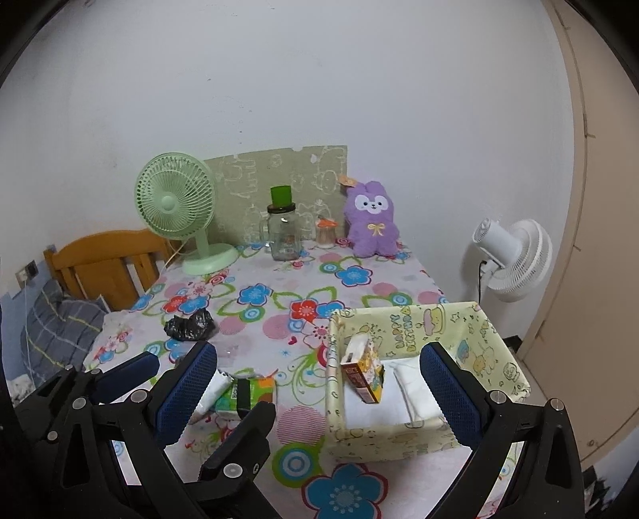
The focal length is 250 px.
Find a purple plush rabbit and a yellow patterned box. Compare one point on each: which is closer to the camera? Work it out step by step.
Purple plush rabbit: pixel (374, 233), depth ~ 60.4 cm
Yellow patterned box: pixel (398, 330), depth ~ 28.9 cm
Compare the depths: 28.9 < 60.4
Closer: yellow patterned box
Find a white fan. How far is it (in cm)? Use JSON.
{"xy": [520, 251], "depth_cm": 56.8}
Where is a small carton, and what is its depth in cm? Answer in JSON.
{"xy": [362, 366], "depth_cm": 23.8}
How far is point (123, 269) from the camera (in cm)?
75.5
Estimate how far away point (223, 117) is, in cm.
56.9
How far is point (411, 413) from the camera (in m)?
0.24
